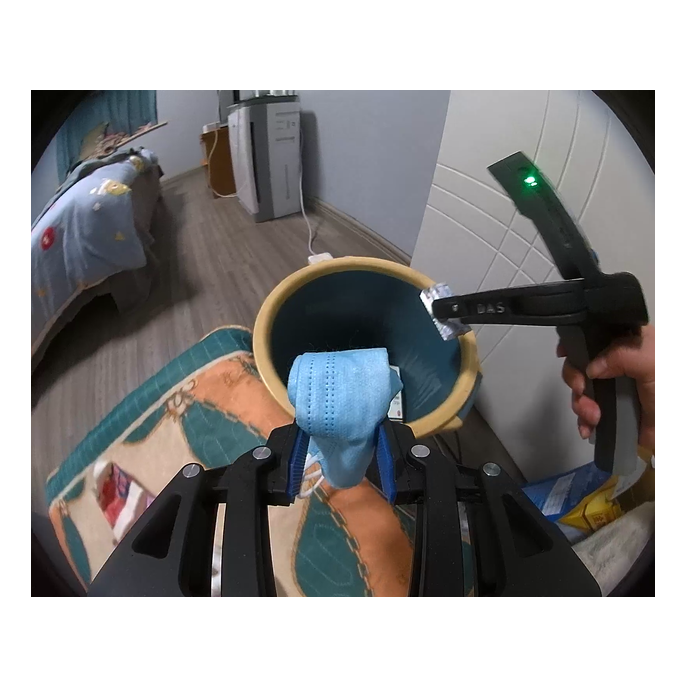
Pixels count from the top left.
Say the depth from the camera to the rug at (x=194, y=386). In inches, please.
~8.9 in

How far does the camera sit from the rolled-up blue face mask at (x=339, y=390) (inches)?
~3.9 in

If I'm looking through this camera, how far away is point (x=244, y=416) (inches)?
~8.6 in

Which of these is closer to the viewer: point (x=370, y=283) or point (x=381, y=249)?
Point (x=370, y=283)

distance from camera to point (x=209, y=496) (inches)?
~2.3 in

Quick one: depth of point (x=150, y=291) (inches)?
~26.4 in

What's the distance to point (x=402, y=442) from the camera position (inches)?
~3.4 in

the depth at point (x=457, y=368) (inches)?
~10.3 in

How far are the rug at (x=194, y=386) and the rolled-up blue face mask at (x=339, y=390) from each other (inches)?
~8.2 in

